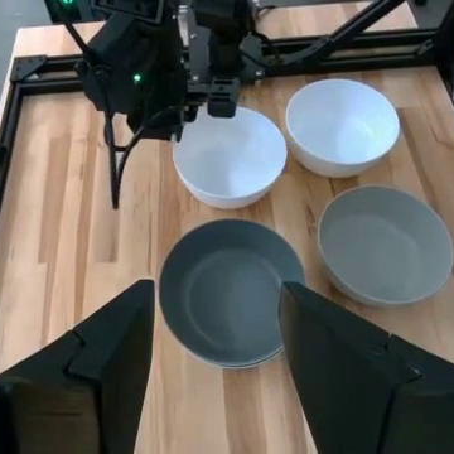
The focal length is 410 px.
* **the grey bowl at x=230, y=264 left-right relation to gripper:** right
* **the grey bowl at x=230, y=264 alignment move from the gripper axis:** right: 0.042 m, then down: 0.155 m
